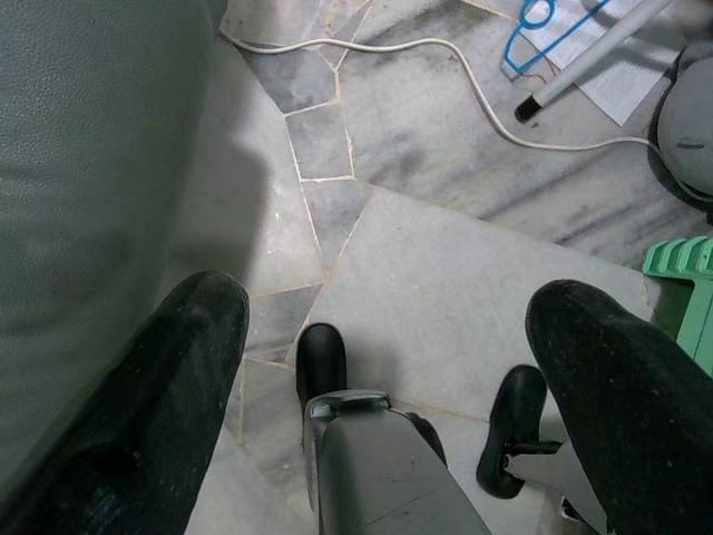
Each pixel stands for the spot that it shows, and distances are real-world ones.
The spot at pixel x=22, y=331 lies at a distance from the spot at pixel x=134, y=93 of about 119 millimetres.
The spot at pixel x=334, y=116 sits 672 millimetres from the camera.
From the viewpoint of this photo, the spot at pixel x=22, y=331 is 185 millimetres away.
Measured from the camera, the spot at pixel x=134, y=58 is 214 millimetres away.
